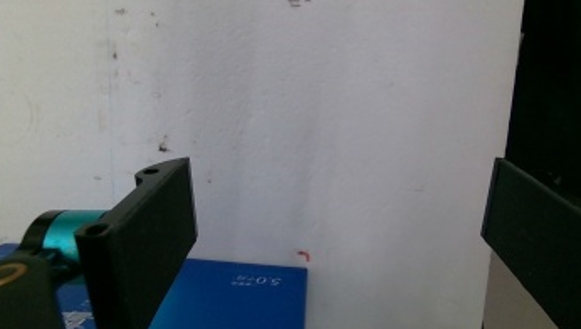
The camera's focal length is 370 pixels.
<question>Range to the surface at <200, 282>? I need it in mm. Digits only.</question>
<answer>257</answer>
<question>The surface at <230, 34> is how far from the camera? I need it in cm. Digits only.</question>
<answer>26.7</answer>
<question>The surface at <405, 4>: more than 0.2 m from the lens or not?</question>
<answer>Yes.</answer>
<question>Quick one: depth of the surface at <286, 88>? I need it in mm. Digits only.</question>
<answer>269</answer>
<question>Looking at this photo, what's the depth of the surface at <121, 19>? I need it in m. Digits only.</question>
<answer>0.272</answer>
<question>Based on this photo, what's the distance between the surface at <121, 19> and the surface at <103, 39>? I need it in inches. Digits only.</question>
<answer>0.8</answer>
